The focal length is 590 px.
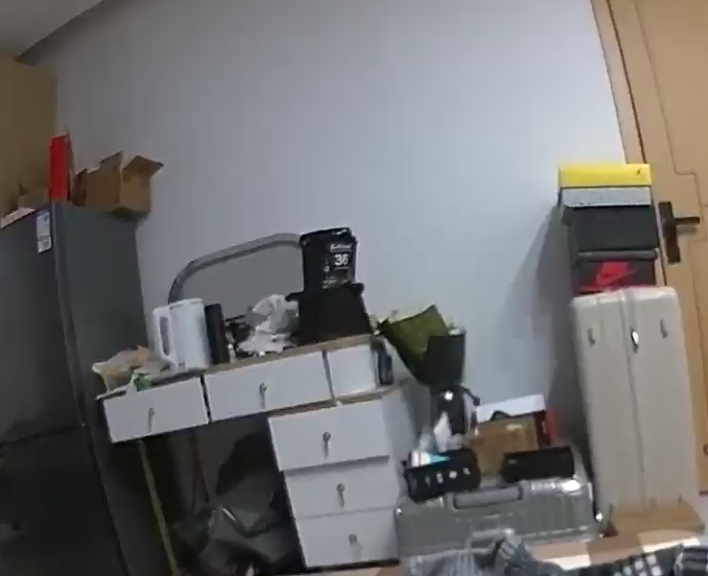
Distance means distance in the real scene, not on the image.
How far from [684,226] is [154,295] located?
1.901 metres

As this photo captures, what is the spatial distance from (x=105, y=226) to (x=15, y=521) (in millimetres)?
1100

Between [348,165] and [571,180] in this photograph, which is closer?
[571,180]

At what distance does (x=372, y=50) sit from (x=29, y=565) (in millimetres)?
2225

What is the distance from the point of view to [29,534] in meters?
1.790

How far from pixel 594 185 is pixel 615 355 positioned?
0.458m

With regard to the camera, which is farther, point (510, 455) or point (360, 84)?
point (360, 84)

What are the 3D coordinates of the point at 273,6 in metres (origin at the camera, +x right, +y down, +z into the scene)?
(-0.369, -1.133, 2.167)

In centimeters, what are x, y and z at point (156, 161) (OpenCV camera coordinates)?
(-77.7, -52.0, 220.1)

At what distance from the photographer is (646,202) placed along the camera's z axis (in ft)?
4.643

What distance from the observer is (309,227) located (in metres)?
2.064

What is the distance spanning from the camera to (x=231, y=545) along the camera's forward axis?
1.668 m

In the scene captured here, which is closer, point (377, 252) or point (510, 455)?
point (510, 455)

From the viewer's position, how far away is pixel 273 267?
201.8 cm

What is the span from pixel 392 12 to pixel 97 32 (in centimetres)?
139.4

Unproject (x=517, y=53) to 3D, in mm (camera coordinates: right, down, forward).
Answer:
(508, -840, 1896)

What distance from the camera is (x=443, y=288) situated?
1.932m

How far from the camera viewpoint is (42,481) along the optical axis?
176.1 centimetres

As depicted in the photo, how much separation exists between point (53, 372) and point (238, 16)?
1.480 m

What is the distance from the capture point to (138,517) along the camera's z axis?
5.968 ft

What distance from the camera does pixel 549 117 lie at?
185.5 centimetres
